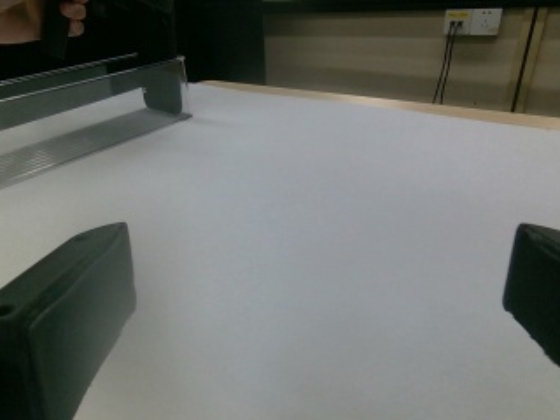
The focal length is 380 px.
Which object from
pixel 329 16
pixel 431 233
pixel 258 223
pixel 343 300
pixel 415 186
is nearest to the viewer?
pixel 343 300

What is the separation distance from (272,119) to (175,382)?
34.5 cm

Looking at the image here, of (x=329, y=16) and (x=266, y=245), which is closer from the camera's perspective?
(x=266, y=245)

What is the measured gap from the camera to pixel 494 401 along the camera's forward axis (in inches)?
5.78

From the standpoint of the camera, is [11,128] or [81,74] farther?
[81,74]

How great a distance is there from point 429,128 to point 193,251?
0.279 m

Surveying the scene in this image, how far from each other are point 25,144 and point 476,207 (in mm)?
385

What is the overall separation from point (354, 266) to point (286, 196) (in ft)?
0.309

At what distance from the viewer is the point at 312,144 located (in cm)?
38.2

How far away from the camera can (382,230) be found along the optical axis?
248mm

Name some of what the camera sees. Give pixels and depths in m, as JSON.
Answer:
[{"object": "tray", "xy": [44, 119], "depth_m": 0.353}]

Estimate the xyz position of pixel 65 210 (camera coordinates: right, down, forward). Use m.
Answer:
(-0.171, 0.001, 0.302)

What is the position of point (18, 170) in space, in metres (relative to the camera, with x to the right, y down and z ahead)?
(-0.242, -0.036, 0.351)

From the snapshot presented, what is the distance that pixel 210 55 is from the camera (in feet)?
4.330

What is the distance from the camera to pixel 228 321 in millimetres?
193

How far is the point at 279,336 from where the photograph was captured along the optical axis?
182mm

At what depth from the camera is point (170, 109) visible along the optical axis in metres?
0.457

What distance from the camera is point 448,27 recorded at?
1300 mm
